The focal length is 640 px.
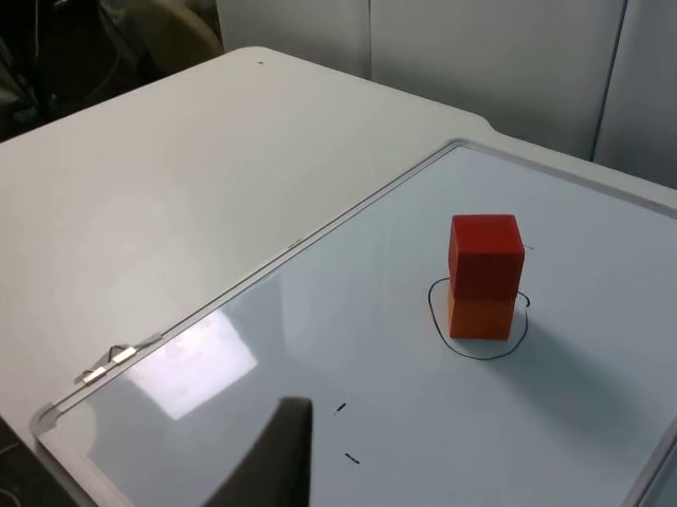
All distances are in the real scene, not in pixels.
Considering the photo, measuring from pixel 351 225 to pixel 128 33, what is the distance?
1.609 m

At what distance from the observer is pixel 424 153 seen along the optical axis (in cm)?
81.6

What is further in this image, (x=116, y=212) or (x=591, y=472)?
(x=116, y=212)

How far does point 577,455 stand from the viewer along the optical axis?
1.522ft

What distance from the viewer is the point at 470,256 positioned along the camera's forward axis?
1.607 feet

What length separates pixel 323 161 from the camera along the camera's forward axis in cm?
81.6

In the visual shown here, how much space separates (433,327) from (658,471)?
20.1 centimetres

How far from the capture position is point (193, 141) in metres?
0.876

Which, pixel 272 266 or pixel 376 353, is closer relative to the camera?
pixel 376 353

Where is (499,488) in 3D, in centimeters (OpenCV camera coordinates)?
(11.2, 15.0, 44.7)

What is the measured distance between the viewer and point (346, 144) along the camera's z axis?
33.35 inches

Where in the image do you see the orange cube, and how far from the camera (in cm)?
(486, 315), 53.1 cm

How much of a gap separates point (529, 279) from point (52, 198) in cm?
55.8

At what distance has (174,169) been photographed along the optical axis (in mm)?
820

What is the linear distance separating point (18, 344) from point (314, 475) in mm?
308

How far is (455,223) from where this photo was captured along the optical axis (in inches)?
20.40

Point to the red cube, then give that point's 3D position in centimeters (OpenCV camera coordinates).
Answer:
(486, 258), at (11.3, -1.0, 48.9)

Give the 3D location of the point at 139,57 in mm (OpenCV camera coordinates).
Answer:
(-627, -679, 2055)

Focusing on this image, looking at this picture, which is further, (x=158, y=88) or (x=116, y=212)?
(x=158, y=88)
